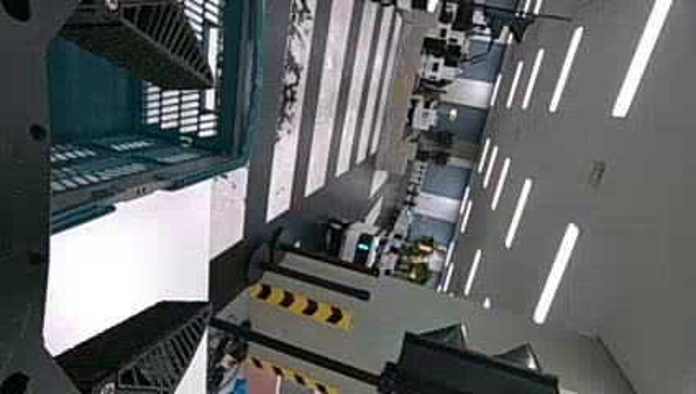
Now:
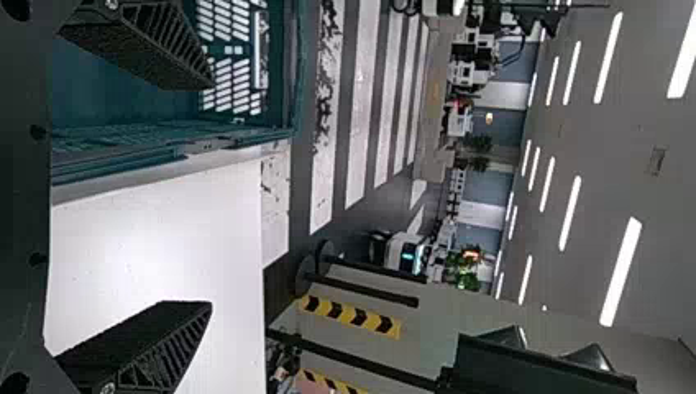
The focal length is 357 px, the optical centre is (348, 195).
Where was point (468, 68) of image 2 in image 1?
[437, 63]
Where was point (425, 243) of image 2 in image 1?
[381, 235]
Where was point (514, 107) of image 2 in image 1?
[477, 105]
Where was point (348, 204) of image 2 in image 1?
[308, 192]
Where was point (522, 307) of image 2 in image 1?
[466, 302]
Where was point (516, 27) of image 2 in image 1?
[486, 27]
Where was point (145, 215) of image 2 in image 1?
[73, 239]
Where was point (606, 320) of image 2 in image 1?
[539, 318]
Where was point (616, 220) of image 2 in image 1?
[557, 225]
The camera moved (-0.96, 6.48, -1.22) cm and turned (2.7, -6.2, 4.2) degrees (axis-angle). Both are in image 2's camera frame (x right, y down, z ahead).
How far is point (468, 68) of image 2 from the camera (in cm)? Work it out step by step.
In image 1: (437, 63)
Lens distortion: small
Without the rotation = (437, 63) rotated by (-2.7, 6.2, -4.2) degrees = (468, 70)
Disparity in y = 70 - 68 = 2 px, too small to triangulate
Depth: about 840.7 cm
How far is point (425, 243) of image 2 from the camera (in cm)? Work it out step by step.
In image 1: (381, 235)
Lens distortion: small
Without the rotation = (381, 235) rotated by (-2.7, 6.2, -4.2) degrees = (424, 249)
Disparity in y = 249 - 243 = 6 px, too small to triangulate
Depth: about 435.5 cm
